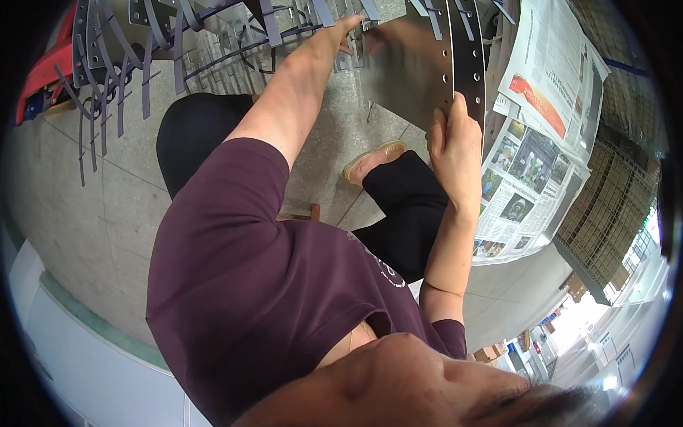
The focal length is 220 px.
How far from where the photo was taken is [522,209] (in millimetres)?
548

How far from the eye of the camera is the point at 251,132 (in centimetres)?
17.7

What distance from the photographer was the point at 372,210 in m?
0.906

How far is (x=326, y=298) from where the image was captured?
181 millimetres

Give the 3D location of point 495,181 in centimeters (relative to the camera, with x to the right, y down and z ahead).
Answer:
(40.8, -8.2, 47.3)

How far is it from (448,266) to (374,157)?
1.564 ft

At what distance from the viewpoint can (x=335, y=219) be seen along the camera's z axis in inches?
35.37

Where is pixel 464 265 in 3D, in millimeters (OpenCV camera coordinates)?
(192, 81, 297)

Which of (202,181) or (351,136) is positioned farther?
(351,136)

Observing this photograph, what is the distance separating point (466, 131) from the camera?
0.638 ft

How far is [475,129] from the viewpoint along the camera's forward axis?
19.9cm

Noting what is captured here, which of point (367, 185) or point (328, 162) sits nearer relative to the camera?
point (367, 185)

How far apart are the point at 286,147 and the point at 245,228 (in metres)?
0.094

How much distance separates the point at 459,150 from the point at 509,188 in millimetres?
451

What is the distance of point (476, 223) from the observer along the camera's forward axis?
25.3 cm

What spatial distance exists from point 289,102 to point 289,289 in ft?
0.616

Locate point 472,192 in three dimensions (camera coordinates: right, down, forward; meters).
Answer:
(0.153, -0.024, 0.224)

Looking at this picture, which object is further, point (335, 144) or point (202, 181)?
point (335, 144)

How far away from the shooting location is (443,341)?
24.6 cm

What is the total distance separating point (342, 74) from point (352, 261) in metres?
0.575

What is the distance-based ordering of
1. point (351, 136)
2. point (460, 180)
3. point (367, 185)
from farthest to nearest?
1. point (351, 136)
2. point (367, 185)
3. point (460, 180)

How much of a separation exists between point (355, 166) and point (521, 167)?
52.1cm

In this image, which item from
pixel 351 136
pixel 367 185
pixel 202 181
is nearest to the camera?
pixel 202 181
